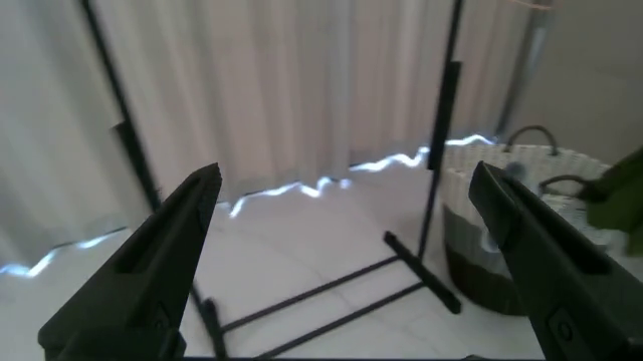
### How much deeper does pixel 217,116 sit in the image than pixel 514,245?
1141 mm.

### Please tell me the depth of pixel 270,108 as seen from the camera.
1404 mm.

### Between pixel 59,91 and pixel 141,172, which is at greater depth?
Pixel 59,91.

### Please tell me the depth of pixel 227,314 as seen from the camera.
1094 mm.

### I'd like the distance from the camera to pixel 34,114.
1047 mm.

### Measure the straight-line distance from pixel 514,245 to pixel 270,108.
1320 mm.

